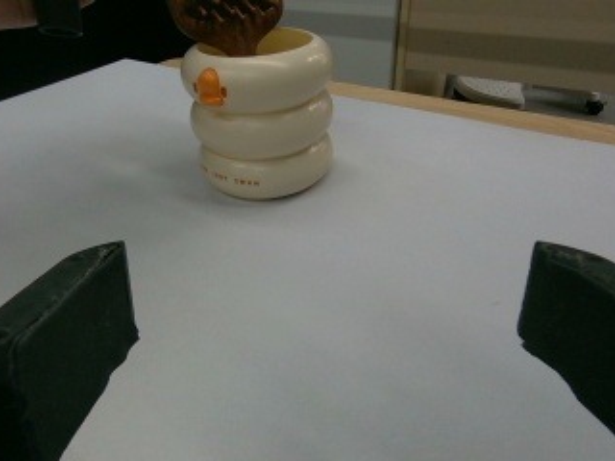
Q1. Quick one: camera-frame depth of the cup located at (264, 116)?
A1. ~26.4 centimeters

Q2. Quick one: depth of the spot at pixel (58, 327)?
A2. ~6.5 centimeters

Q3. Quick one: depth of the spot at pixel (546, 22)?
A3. ~120.2 centimeters

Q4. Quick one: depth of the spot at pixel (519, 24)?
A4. ~123.6 centimeters

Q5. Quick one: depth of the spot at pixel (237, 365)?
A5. ~19.4 centimeters

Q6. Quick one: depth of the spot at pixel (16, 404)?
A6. ~5.7 centimeters

